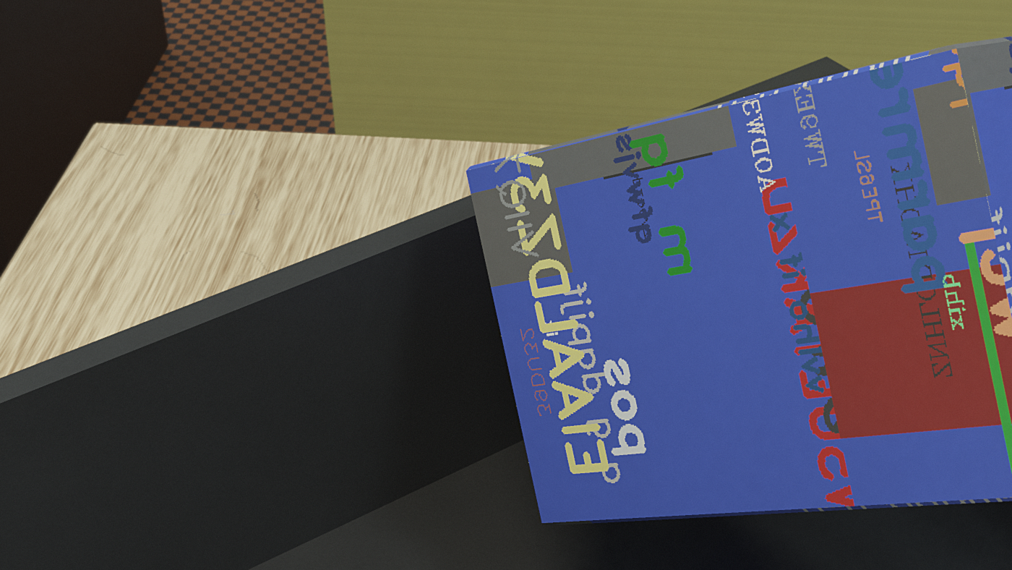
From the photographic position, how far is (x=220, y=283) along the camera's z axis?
492 mm

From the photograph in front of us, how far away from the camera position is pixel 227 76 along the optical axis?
243.0 cm

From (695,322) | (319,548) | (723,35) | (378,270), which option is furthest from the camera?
(723,35)

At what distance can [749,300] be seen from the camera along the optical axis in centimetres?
31.6

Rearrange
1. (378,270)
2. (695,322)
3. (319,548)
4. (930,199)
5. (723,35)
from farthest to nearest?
(723,35) > (319,548) > (378,270) > (695,322) > (930,199)

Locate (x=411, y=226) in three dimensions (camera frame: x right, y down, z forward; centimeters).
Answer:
(-2.1, -1.3, 38.0)

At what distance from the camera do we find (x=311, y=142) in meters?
0.551

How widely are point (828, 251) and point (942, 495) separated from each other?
4.6 centimetres

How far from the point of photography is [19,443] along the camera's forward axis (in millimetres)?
342

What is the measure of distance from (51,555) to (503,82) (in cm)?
61.1

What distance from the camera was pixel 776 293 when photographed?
0.311 m

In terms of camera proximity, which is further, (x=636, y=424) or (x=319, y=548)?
(x=319, y=548)

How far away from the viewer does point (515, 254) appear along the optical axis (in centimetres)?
35.1

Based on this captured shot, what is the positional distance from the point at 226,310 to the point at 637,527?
0.370ft

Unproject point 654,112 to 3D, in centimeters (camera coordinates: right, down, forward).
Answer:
(8.1, -9.4, 94.1)

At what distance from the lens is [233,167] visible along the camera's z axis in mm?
541

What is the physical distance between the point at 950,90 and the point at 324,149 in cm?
29.6

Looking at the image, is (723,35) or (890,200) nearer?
(890,200)

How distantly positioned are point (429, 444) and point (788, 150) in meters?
0.140

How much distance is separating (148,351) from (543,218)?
0.275 ft

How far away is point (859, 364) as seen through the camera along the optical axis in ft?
0.993

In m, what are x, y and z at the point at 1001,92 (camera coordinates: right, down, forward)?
(0.083, -0.032, 0.291)

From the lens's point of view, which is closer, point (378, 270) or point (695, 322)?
point (695, 322)
